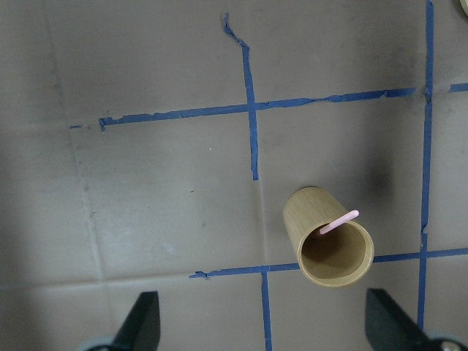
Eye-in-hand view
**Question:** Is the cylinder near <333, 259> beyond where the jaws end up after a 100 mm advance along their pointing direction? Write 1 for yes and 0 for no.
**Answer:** 1

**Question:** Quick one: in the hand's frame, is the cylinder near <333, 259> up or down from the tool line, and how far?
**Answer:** 69 mm down

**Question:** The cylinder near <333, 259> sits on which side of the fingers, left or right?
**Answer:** right

